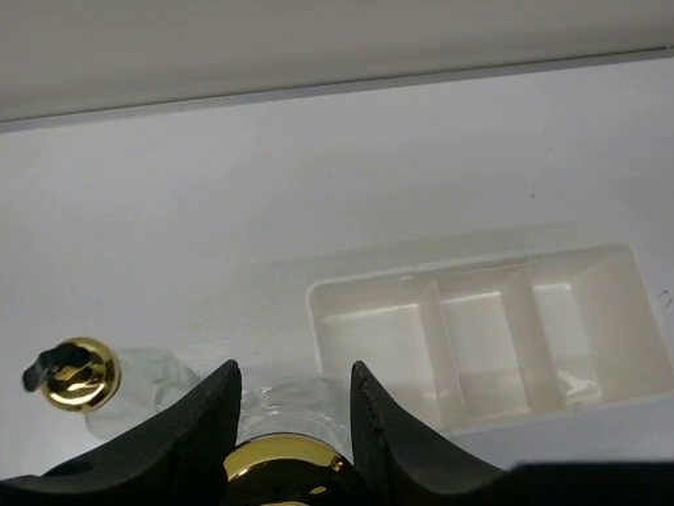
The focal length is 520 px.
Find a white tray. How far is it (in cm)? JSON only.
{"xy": [478, 345], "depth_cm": 51.1}
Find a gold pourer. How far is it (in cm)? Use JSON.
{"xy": [93, 377], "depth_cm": 23.5}
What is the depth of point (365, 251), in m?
0.537
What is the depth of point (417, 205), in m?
0.553
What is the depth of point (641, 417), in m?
0.502
